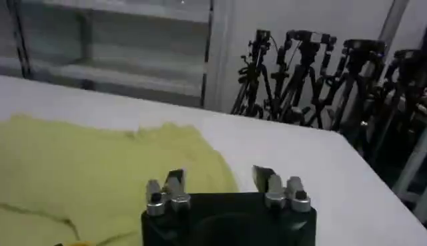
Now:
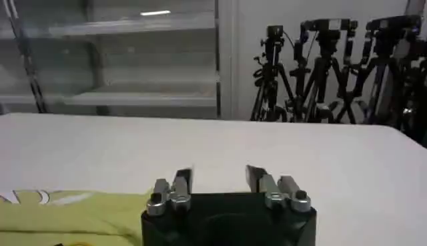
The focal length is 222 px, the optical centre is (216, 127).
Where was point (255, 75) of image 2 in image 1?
[240, 72]
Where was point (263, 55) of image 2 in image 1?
[250, 55]
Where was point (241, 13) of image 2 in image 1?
[235, 11]
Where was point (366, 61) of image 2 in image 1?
[340, 75]
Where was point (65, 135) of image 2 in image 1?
[58, 104]
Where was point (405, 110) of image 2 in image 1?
[362, 123]
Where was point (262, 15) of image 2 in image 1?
[254, 17]
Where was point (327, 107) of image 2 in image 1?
[301, 111]
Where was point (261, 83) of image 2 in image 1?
[245, 81]
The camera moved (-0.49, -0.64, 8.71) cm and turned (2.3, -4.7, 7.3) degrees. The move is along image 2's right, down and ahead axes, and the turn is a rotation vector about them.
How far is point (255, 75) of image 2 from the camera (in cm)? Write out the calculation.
Match in image 1: (240, 72)
Lens distortion: small
Without the rotation = (240, 72) rotated by (-2.3, 4.7, -7.3) degrees = (252, 77)
Disparity in x = 252 - 255 = -3 px, too small to triangulate
Depth ≈ 129.3 cm
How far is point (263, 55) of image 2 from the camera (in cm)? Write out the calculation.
Match in image 1: (250, 55)
Lens distortion: small
Without the rotation = (250, 55) rotated by (-2.3, 4.7, -7.3) degrees = (259, 59)
Disparity in x = 259 - 263 = -4 px, too small to triangulate
Depth ≈ 114.7 cm
